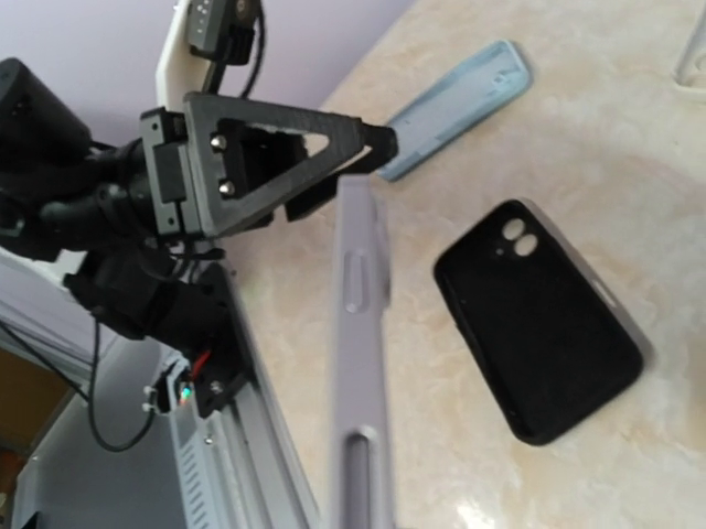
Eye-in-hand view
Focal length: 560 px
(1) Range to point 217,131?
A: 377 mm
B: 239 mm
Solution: B
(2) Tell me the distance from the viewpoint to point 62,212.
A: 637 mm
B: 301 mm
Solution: B
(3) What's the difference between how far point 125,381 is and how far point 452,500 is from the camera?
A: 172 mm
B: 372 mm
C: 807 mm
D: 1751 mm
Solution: B
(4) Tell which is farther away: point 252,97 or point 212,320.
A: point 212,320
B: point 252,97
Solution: B
